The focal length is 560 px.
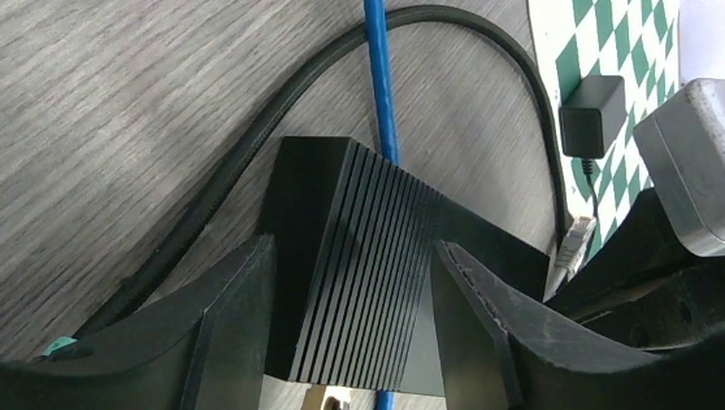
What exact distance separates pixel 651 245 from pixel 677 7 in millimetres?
479

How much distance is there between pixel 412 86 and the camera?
218 mm

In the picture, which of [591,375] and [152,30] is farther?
[152,30]

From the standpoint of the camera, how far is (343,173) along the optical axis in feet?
0.502

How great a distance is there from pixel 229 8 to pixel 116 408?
0.389 ft

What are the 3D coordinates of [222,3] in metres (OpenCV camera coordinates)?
(-0.037, -0.053, 0.146)

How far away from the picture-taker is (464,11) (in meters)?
0.236

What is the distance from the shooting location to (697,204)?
0.139m

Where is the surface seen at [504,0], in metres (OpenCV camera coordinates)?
(0.070, -0.100, 0.269)

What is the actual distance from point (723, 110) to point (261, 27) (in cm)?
12.2

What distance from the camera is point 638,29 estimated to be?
0.456 m

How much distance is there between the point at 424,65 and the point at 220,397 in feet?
0.539

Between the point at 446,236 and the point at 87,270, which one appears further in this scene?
the point at 446,236

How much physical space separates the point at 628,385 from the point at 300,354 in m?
0.109

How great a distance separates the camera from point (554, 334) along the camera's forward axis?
0.267 feet

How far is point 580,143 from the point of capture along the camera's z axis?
0.342 m

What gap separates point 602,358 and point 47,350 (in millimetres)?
105

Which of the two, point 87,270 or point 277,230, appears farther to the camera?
point 277,230

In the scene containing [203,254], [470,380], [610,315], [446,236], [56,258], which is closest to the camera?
[470,380]

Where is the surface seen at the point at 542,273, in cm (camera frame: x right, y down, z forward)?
(8.0, 3.0, 25.0)

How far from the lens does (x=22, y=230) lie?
11.6 cm

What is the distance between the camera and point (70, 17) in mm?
116

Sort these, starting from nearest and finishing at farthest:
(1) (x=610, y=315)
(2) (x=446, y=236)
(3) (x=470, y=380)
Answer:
(3) (x=470, y=380) < (2) (x=446, y=236) < (1) (x=610, y=315)
